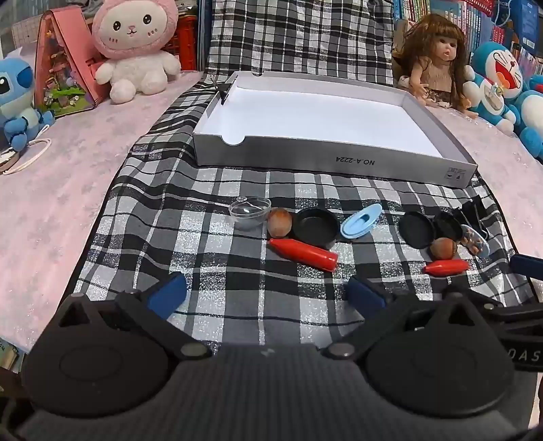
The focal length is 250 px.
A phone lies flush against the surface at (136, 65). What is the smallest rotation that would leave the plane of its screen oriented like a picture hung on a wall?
10 degrees

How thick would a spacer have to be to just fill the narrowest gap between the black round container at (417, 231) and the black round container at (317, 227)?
5.4 centimetres

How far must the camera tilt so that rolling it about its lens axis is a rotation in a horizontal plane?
42 degrees

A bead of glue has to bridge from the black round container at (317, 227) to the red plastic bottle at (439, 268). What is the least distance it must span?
7.0 centimetres

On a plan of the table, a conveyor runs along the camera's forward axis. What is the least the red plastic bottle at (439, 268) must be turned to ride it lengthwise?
88 degrees

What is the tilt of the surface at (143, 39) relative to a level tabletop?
68 degrees

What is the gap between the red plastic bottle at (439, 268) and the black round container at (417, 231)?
1.8 centimetres

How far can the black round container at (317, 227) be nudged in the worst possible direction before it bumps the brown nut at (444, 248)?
7.7 centimetres

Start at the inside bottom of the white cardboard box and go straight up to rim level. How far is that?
3.2 centimetres

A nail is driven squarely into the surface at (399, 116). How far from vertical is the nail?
1 degree

